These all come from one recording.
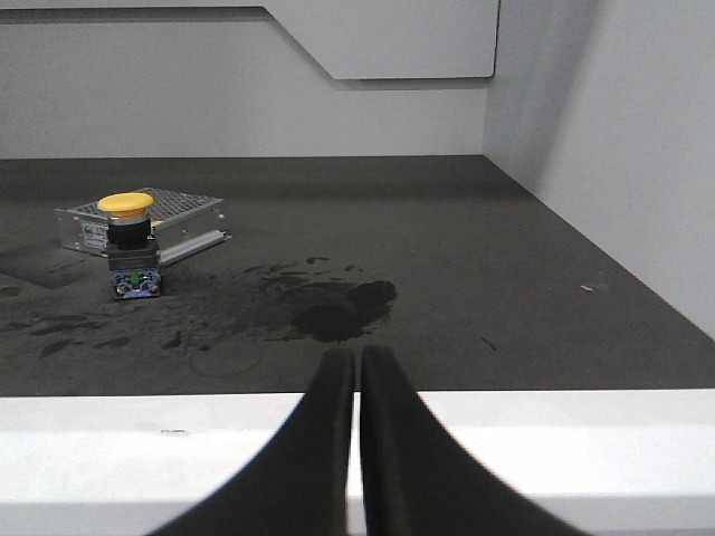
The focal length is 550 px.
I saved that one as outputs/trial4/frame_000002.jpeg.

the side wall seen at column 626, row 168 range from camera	48 cm
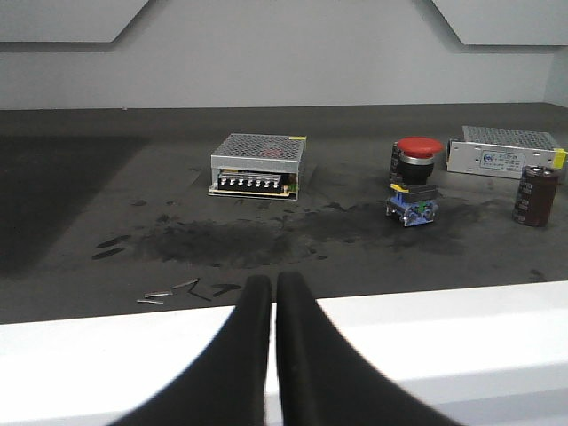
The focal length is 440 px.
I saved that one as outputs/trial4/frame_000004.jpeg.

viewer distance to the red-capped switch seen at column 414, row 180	40 cm
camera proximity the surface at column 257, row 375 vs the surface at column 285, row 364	The surface at column 257, row 375
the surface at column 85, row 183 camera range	51 cm
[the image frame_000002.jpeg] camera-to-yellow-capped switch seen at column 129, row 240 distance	41 cm
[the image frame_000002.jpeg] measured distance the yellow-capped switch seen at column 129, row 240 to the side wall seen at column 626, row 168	41 cm
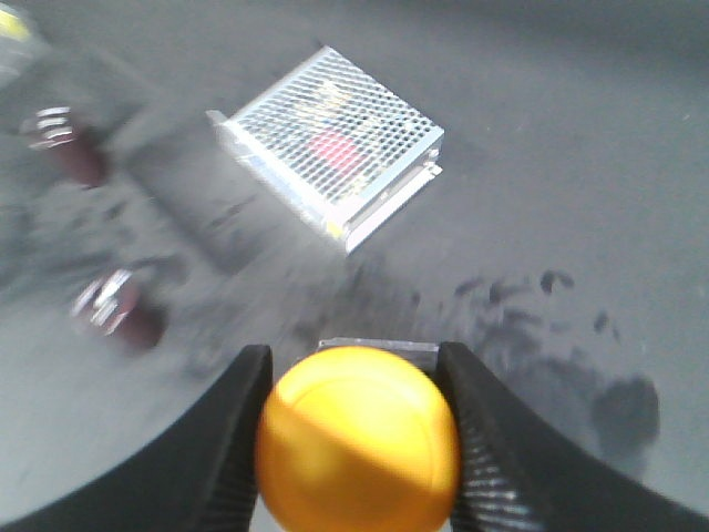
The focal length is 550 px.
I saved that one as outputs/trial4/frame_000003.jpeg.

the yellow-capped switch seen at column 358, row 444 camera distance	10 cm
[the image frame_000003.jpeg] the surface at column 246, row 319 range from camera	34 cm
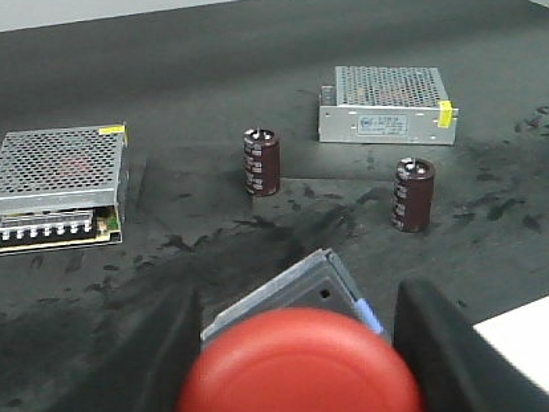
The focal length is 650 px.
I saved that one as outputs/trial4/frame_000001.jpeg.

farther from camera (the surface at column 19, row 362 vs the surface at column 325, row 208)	The surface at column 325, row 208
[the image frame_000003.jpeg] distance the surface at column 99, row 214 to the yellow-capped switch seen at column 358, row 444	34 cm
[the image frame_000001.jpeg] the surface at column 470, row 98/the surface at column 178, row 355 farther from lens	The surface at column 470, row 98
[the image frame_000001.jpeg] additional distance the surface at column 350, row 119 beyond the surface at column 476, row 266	14 cm
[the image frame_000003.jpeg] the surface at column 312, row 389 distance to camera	10 cm
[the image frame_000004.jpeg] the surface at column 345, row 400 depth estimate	6 cm
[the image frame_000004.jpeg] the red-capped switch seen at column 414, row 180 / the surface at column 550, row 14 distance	83 cm
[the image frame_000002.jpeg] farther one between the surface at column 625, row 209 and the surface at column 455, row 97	The surface at column 455, row 97
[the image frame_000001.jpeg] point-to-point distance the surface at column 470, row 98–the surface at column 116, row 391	68 cm
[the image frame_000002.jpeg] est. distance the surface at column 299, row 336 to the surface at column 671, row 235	28 cm
